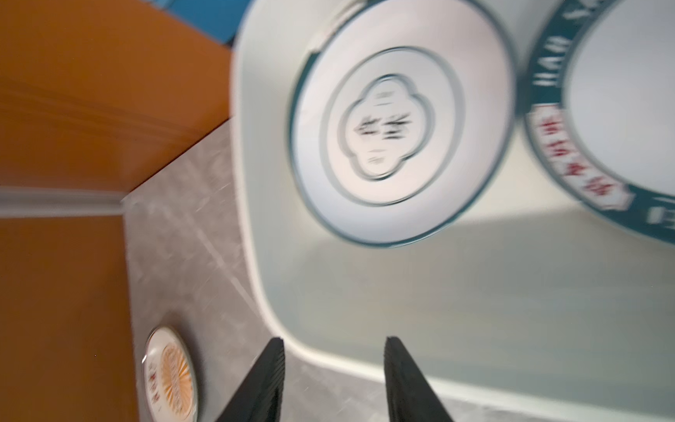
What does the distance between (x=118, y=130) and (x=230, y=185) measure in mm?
202

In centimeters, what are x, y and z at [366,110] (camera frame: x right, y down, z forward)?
(2.9, -9.5, 26.1)

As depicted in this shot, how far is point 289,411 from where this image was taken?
35.2 centimetres

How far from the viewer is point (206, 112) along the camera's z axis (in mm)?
422

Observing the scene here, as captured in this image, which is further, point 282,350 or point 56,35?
point 56,35

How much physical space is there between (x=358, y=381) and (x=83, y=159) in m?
0.593

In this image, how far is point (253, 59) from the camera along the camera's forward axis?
27.2cm

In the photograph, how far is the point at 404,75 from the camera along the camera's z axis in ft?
0.783

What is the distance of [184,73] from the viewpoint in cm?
33.2

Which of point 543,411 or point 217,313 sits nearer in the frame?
point 543,411

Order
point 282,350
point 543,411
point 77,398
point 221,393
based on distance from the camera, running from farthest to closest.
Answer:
point 77,398 > point 221,393 > point 543,411 > point 282,350

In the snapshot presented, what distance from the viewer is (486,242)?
0.224 m

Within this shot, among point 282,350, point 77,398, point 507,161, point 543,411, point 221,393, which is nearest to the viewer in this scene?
point 282,350

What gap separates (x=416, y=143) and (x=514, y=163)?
79 millimetres

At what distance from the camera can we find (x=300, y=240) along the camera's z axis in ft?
0.997

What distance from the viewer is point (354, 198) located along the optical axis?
0.860 ft

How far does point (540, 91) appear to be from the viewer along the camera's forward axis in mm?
185

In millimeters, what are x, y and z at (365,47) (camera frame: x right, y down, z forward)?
(28, -152, 254)

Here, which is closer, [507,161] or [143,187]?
[507,161]

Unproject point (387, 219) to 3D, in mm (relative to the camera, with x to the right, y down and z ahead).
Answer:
(44, 7, 236)

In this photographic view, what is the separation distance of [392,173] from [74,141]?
52.0cm

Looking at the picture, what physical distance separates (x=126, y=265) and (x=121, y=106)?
1.613 ft

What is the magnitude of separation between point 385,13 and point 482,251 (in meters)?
0.216
